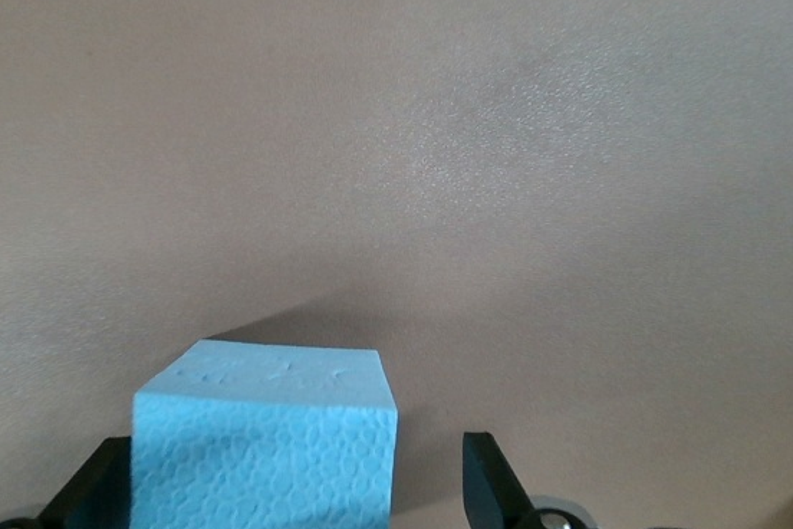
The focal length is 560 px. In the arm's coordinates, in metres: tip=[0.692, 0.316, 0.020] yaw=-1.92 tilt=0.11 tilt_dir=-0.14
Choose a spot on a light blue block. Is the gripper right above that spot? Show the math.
Light blue block: pixel (265, 442)
Where the gripper would land: (300, 444)
Error right in the picture ≈ -0.004 m
Error up in the picture ≈ 0.017 m
Picture right, in the arm's axes = (cos(yaw), sin(yaw)) = (cos(-1.92), sin(-1.92)) = (-0.342, -0.940)
Picture up, in the arm's axes = (-sin(yaw), cos(yaw)) = (0.940, -0.342)
Move = error right × picture right + error up × picture up = -0.004 × (-0.342, -0.940) + 0.017 × (0.940, -0.342) = (0.017, -0.002) m
Goal = tip + move = (0.692, 0.316) + (0.017, -0.002) = (0.709, 0.314) m
Length of the move = √(0.017² + (-0.002)²) = 0.017 m
Lined up (within 0.02 m)? 0.017 < 0.02, so yes
